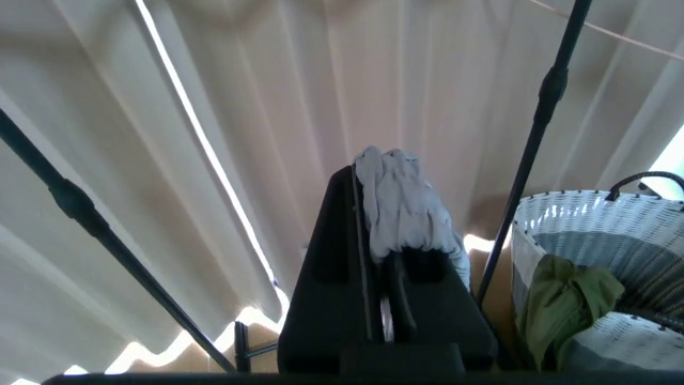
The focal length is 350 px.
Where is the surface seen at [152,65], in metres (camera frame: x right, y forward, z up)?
(-0.294, 0.541, 0.194)

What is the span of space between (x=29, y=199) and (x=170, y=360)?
0.73m

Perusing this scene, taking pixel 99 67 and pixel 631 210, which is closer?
pixel 99 67

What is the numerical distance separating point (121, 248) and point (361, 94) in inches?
20.41

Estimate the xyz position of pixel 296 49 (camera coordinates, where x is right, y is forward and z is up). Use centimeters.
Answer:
(-7.6, 59.3, 23.9)

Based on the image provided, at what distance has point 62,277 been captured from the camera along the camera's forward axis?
781 mm

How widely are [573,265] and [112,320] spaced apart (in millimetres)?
1151

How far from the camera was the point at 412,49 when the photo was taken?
2.200 ft

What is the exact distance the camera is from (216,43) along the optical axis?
22.62 inches

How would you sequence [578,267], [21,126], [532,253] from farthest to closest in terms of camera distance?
[532,253]
[578,267]
[21,126]

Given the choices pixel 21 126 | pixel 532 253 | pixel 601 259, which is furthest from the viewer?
pixel 601 259

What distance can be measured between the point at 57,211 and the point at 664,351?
3.910ft

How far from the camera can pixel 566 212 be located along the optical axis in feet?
2.91

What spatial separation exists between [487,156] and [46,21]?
3.198 feet

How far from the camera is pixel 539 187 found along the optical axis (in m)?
1.15

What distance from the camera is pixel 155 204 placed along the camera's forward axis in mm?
767

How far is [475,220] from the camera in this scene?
1.18m

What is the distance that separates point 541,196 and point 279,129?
650 mm

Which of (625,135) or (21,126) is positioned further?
(625,135)

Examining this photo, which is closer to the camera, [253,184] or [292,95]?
[292,95]

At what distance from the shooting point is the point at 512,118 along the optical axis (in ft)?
2.97

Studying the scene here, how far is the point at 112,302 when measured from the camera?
35.51 inches

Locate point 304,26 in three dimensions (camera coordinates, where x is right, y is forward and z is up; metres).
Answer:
(-0.062, 0.584, 0.275)
